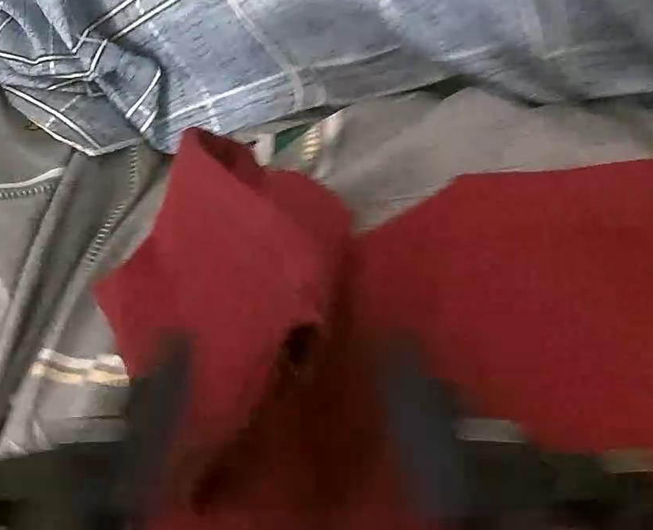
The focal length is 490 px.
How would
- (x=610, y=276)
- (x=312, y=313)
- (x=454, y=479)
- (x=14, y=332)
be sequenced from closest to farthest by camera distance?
(x=454, y=479) < (x=312, y=313) < (x=610, y=276) < (x=14, y=332)

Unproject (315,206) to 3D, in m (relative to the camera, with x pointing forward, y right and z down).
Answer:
(0.196, -0.005, -0.024)

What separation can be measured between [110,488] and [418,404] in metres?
0.060

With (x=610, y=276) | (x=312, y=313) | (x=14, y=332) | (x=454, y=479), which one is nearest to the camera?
(x=454, y=479)

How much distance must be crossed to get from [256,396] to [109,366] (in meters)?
0.158

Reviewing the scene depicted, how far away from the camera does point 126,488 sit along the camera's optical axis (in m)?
0.071

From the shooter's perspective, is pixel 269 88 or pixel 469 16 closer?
pixel 469 16

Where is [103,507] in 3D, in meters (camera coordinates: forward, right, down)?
(0.065, -0.034, 0.040)

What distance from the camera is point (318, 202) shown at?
0.198m

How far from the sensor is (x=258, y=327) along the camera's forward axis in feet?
0.355

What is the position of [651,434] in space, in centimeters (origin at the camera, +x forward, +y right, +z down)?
(10.7, 9.0, 4.9)

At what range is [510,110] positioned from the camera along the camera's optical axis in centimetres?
19.8

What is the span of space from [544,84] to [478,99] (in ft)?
0.114

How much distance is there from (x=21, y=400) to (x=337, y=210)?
0.209m

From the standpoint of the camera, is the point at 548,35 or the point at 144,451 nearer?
the point at 144,451

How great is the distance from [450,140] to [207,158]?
0.104 m

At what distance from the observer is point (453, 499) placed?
7.3cm

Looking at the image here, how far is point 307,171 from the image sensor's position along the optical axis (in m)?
0.232

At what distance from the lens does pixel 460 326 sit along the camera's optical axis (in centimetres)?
14.3

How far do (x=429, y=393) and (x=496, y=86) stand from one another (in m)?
0.167

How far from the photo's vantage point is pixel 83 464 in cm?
7.2

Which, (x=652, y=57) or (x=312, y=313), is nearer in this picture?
(x=312, y=313)

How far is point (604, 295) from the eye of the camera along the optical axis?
0.130 metres
